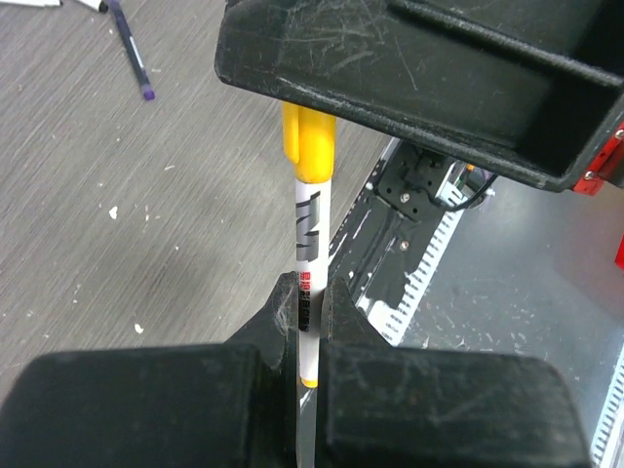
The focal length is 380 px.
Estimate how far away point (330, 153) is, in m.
0.10
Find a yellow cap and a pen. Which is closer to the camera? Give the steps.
Yellow cap: at (308, 129), depth ~ 9.7 cm
Pen: at (135, 51), depth ~ 35.2 cm
Compare the depths: 9.7 < 35.2
Closer to the camera: yellow cap
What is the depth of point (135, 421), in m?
0.03
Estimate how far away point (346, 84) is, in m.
0.08
